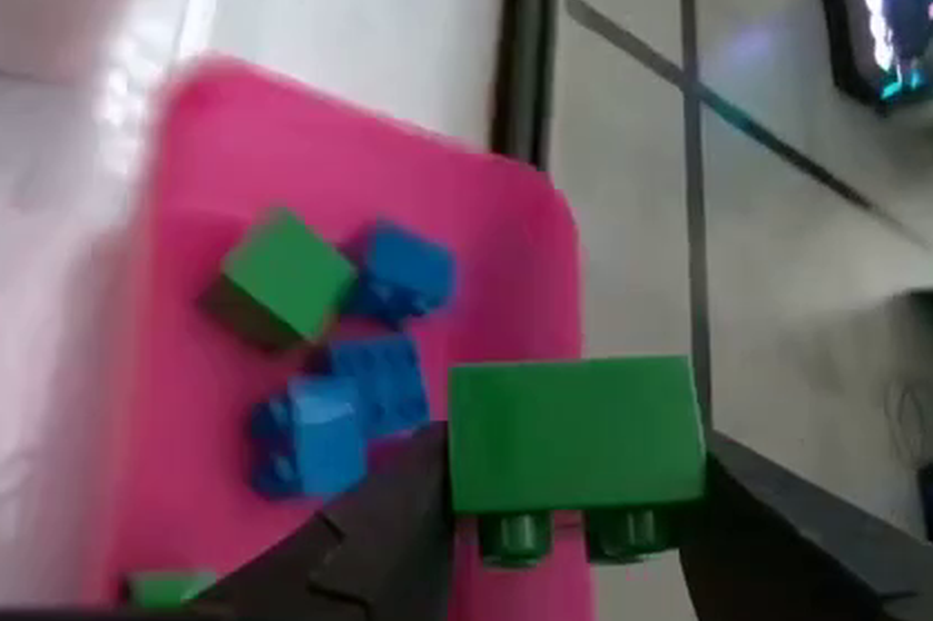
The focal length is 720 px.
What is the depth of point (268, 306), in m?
0.20
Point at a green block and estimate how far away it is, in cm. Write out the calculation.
Pixel: (573, 450)
Endpoints: (449, 467), (707, 456)
Size in the image = sqrt((707 - 449)**2 + (467 - 456)**2) = 258 px
Actual size ~ 3.2 cm
Distance = focal length * actual size / size in the image = 720 * 3.2 / 258 = 8.9 cm
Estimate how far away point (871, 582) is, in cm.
6.1
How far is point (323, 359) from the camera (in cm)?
22.7
